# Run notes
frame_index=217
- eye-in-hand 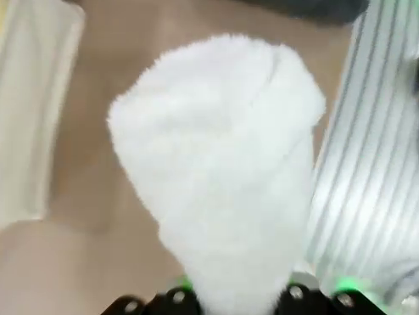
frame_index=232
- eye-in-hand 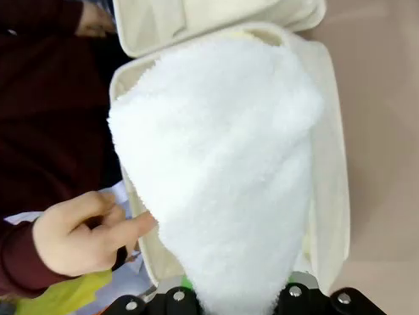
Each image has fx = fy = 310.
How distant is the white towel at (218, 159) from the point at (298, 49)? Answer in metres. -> 0.188 m
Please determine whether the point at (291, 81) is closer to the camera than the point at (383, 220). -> Yes
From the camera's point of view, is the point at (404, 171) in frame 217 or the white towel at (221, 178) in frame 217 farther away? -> The point at (404, 171) in frame 217
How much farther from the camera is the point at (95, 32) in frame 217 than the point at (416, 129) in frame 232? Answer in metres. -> 0.055 m
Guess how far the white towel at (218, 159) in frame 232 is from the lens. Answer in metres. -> 0.088 m
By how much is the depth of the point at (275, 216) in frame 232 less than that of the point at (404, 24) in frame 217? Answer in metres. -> 0.354 m
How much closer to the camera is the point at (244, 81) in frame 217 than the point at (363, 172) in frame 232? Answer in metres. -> 0.241 m
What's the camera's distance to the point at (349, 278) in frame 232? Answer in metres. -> 0.360 m
